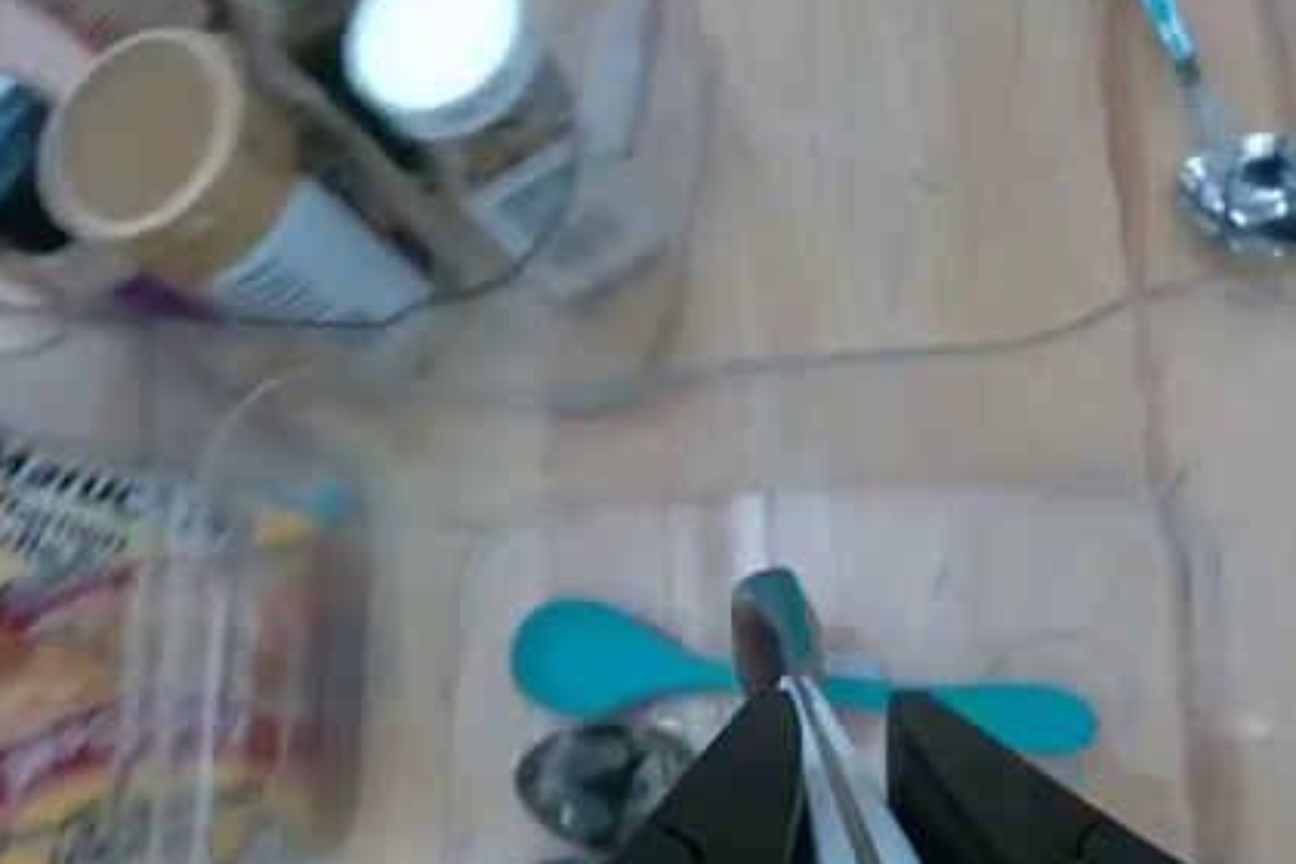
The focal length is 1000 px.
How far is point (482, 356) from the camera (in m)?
0.346
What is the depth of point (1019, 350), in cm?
30.6
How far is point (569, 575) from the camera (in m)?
0.322
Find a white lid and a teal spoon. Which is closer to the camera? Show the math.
White lid: pixel (439, 50), depth ≈ 23.7 cm
Teal spoon: pixel (597, 661), depth ≈ 30.7 cm
Depths: 23.7 < 30.7
Closer: white lid
